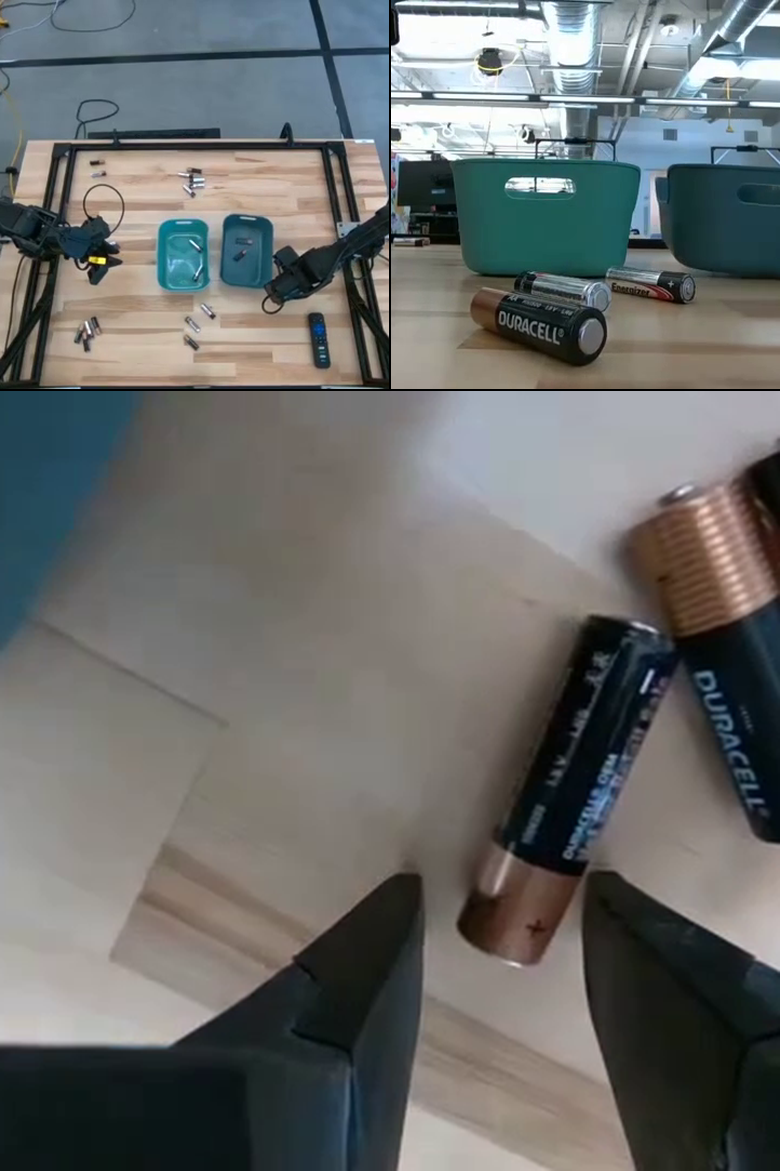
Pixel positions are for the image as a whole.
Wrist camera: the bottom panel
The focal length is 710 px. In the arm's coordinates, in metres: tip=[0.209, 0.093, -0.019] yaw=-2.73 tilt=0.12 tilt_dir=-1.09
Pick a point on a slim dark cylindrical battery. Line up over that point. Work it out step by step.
Slim dark cylindrical battery: pixel (579, 786)
Where the gripper would land: (493, 907)
Error right in the image ≈ 0.009 m
Error up in the image ≈ 0.023 m
Image right, in the arm's axes = (cos(yaw), sin(yaw)) = (cos(-2.73), sin(-2.73)) = (-0.916, -0.400)
Image up, in the arm's axes = (-sin(yaw), cos(yaw)) = (0.400, -0.916)
Move = error right * image right + error up * image up = 0.009 * (-0.916, -0.400) + 0.023 * (0.400, -0.916) = (0.001, -0.025) m
Goal = tip + move = (0.209, 0.093) + (0.001, -0.025) = (0.210, 0.068) m
Distance to move = sqrt(0.001^2 + (-0.025)^2) = 0.025 m
Lined up already (within 0.02 m)? 0.025 >= 0.02, so no
